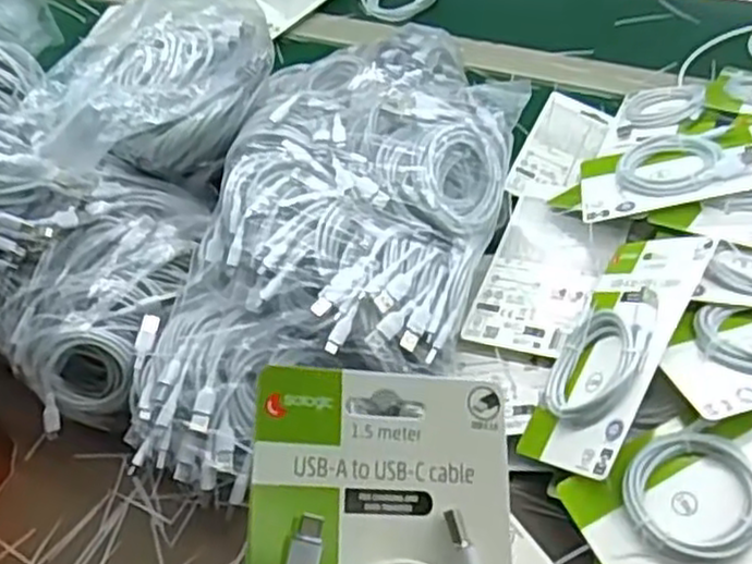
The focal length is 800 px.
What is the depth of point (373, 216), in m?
0.600
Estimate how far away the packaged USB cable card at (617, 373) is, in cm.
55.0
